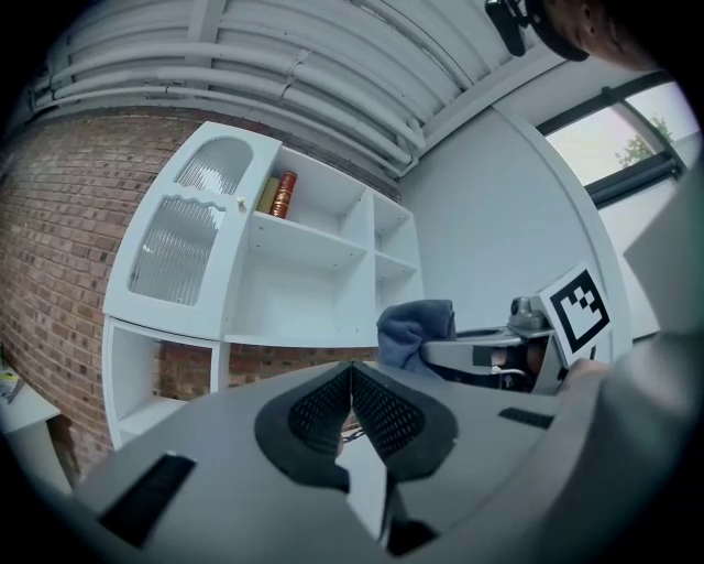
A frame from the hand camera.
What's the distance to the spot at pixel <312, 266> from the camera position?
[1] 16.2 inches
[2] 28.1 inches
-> 2
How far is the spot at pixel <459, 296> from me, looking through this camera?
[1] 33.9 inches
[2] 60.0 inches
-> 1
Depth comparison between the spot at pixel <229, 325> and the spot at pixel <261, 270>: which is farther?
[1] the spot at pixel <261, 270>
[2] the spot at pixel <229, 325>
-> 1
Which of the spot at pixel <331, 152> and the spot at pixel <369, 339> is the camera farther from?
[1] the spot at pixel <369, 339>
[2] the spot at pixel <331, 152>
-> 2
